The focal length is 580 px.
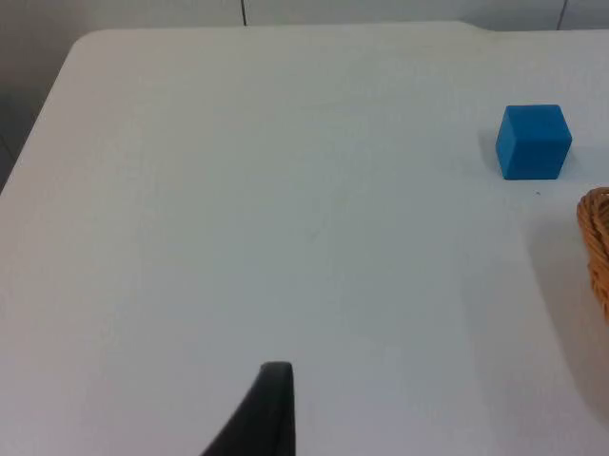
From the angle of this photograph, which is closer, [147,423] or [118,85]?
[147,423]

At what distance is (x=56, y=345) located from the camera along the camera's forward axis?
0.446 meters

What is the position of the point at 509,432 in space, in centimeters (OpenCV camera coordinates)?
(3.5, 3.4, 10.2)

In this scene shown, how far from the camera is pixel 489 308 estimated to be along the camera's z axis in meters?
0.458

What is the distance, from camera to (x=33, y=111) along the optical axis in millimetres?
846

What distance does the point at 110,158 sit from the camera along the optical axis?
1.921 ft

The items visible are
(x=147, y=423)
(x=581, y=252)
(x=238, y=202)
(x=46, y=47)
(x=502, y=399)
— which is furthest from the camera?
(x=46, y=47)

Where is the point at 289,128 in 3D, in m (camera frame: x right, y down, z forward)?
(-0.019, -0.115, 0.609)

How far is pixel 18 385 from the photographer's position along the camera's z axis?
42.5cm

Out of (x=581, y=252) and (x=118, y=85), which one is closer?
(x=581, y=252)

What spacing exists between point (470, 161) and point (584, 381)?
1.617 ft

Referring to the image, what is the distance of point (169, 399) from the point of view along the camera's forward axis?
0.415 meters

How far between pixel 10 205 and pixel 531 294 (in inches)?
18.30

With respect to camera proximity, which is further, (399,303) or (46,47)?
(46,47)

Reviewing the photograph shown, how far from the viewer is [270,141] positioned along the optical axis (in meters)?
0.597

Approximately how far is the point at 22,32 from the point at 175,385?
0.569 metres

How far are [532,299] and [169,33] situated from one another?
1.770ft

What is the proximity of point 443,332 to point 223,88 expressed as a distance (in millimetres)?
378

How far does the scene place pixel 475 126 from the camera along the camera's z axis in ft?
1.984

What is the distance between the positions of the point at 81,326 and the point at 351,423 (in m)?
0.221

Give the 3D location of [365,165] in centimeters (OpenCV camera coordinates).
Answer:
(5.6, -7.1, 56.9)

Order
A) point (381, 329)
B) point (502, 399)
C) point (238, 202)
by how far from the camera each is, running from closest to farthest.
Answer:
point (502, 399)
point (381, 329)
point (238, 202)

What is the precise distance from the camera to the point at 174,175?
566 mm
